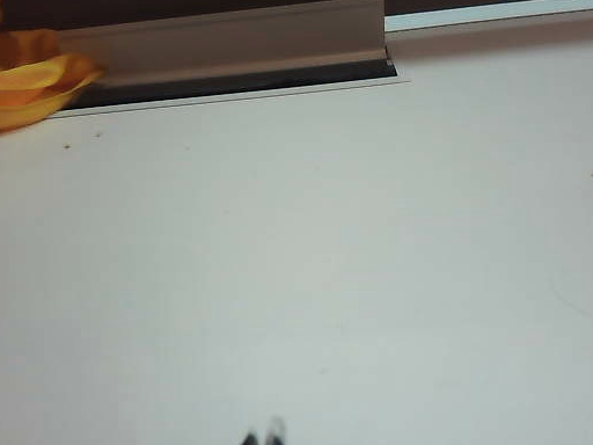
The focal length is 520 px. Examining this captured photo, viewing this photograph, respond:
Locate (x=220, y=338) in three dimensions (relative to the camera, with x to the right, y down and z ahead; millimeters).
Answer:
(-40, 61, 276)

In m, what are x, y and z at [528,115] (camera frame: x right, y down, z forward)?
(0.192, -0.089, 0.436)

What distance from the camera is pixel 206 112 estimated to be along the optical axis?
519mm

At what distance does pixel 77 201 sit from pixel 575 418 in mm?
360

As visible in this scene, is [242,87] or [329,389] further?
[242,87]

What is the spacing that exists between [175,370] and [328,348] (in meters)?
0.077

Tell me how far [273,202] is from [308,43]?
0.300 metres

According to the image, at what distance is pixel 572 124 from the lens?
0.415 m

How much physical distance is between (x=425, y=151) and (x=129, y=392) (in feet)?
0.903

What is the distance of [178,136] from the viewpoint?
1.589 feet

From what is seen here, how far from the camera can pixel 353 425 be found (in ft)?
0.736

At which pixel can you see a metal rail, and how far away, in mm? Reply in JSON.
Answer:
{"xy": [235, 42], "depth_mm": 609}

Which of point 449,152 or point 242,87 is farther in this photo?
point 242,87

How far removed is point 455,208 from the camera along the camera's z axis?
1.130 feet

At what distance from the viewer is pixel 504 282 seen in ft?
0.930

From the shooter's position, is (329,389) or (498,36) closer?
(329,389)

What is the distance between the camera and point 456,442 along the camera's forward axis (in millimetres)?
212

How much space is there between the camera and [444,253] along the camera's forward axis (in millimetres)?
309
